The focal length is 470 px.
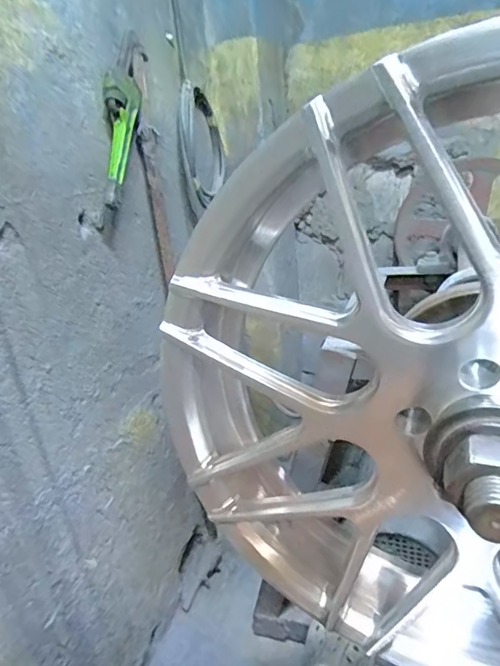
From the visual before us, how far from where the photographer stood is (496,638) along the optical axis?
45.6 centimetres

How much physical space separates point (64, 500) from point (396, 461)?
0.491 metres

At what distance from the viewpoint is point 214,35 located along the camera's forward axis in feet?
3.046

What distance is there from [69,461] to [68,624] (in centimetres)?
23.7

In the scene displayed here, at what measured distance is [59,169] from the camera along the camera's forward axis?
630 mm

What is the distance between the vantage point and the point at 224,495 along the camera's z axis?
46.4 cm

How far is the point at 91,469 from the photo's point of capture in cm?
71.7

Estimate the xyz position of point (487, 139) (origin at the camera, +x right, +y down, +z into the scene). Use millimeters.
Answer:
(497, -406, 983)

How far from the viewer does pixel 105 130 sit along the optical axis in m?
0.692

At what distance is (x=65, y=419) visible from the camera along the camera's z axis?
665 millimetres

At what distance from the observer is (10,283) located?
1.855 feet

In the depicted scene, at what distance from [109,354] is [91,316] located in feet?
0.239

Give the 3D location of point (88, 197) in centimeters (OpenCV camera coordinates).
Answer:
(-23.4, -19.7, 68.2)

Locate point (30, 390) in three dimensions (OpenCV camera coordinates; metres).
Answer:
(-0.282, 0.074, 0.602)

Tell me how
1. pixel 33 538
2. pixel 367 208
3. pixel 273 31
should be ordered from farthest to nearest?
pixel 367 208, pixel 273 31, pixel 33 538

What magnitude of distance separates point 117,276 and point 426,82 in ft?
1.891

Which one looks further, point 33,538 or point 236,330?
point 33,538

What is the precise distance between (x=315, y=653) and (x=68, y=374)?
2.015 ft

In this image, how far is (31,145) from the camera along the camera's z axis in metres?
0.581

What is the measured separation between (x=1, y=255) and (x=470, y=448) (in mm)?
527

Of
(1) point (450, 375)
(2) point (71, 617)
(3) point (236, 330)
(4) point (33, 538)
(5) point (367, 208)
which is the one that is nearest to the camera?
(1) point (450, 375)

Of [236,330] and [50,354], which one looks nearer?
[236,330]

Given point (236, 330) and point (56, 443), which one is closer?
point (236, 330)
